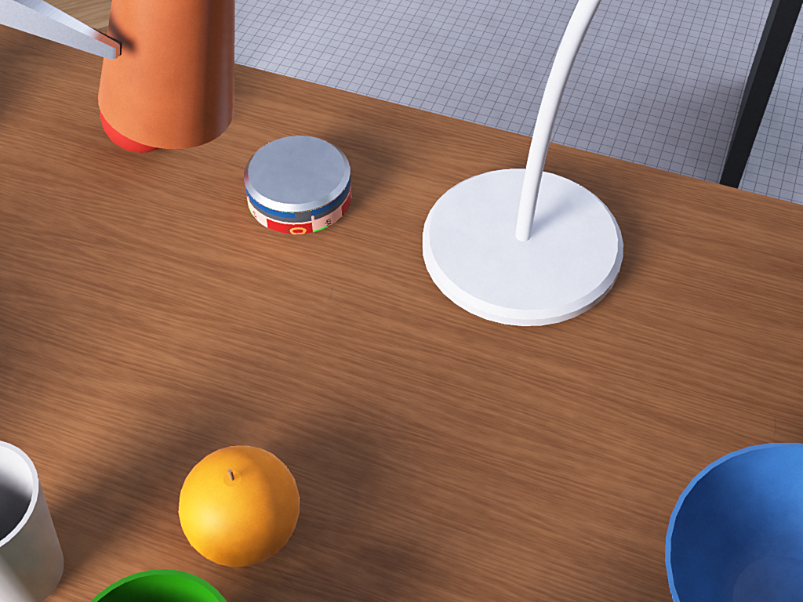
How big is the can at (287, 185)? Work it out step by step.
Physical span ≈ 8.3 cm
Edge pixels: (245, 188), (351, 181)
Apparent span = √((351 - 245)² + (188 - 181)²) = 106 px
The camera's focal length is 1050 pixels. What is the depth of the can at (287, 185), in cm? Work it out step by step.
Distance = focal length × physical span / apparent span = 1050 × 8.3 / 106 = 82.2 cm
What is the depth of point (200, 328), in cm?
77.8
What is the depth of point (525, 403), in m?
0.736
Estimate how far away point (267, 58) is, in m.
2.149
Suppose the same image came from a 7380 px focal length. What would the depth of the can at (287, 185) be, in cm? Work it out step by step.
Distance = focal length × physical span / apparent span = 7380 × 8.3 / 106 = 577.9 cm
